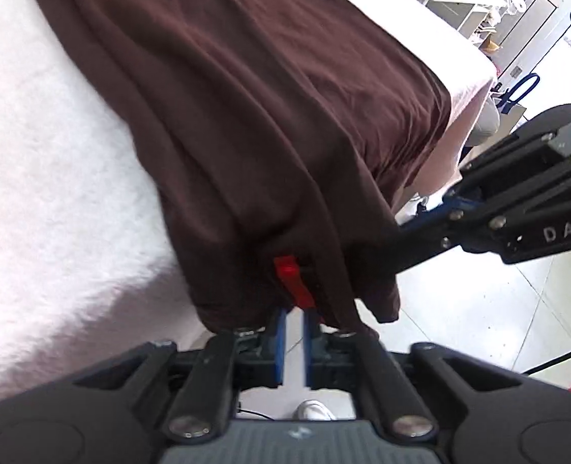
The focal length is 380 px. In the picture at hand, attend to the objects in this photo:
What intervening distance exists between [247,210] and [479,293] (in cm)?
121.0

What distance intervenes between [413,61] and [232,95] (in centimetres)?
20.1

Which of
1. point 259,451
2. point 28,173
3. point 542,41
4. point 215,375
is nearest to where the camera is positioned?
point 259,451

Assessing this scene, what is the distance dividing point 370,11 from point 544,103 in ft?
7.284

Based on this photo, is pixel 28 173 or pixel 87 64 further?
pixel 87 64

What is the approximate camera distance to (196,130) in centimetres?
17.1

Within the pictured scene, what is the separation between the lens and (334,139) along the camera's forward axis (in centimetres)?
19.1

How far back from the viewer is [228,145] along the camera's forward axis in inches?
6.81

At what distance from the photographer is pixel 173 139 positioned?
0.557 feet

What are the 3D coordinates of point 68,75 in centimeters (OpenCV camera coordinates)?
(-12.4, -8.7, 17.6)

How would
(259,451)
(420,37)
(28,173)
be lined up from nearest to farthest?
1. (259,451)
2. (28,173)
3. (420,37)

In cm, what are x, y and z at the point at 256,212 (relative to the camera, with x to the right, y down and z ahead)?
(-1.3, -0.9, 16.8)

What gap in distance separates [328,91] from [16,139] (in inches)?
7.23

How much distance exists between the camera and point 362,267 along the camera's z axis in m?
0.179

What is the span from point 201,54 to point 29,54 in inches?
4.50

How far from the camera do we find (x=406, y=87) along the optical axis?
271 millimetres

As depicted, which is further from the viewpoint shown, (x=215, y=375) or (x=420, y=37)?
(x=420, y=37)

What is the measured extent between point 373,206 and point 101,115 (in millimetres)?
144

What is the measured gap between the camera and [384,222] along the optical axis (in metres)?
0.175

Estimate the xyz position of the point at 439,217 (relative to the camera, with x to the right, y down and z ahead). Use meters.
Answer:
(0.064, -0.006, 0.149)

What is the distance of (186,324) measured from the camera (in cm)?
18.7

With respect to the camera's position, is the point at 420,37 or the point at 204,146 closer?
the point at 204,146

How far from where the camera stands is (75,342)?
126 mm
